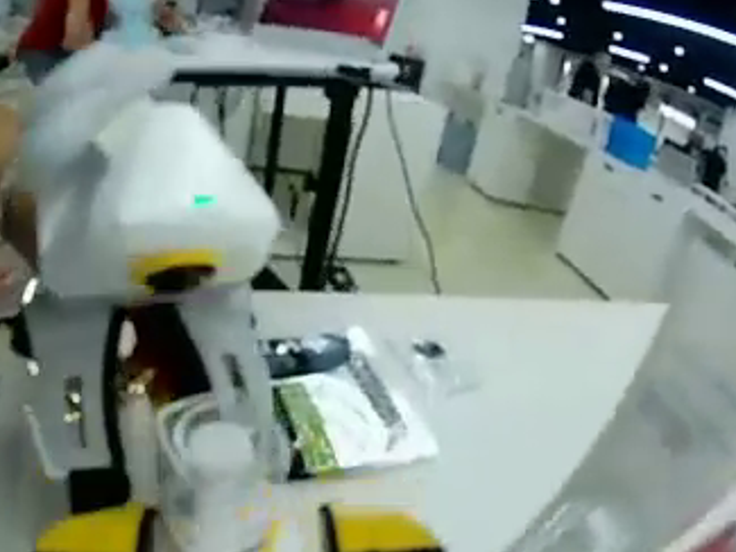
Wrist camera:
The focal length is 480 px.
Depth check: which is nearer the camera, the spot at pixel (553, 191) or the spot at pixel (286, 537)? Return JSON. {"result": "spot at pixel (286, 537)"}
farther from camera: the spot at pixel (596, 245) or the spot at pixel (574, 351)? Return JSON. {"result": "spot at pixel (596, 245)"}
please estimate depth for the spot at pixel (454, 265)
I need it in inches. Return JSON. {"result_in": 89.1}
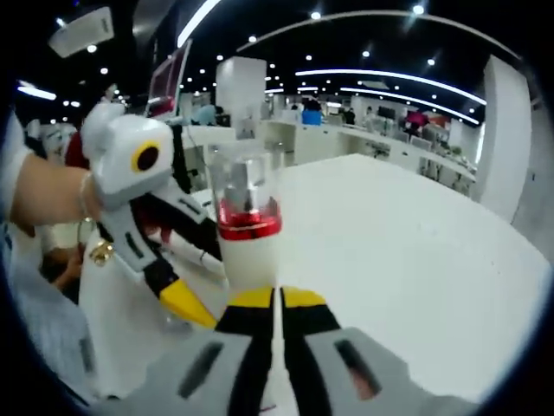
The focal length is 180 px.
Depth check: which is nearer the camera, the spot at pixel (393, 335) or the spot at pixel (202, 288)? Return JSON. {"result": "spot at pixel (393, 335)"}
farther from camera: the spot at pixel (346, 275) or the spot at pixel (213, 347)? Return JSON. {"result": "spot at pixel (346, 275)"}
please estimate depth for the spot at pixel (404, 205)
I need it in inches. Return JSON. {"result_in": 15.7}
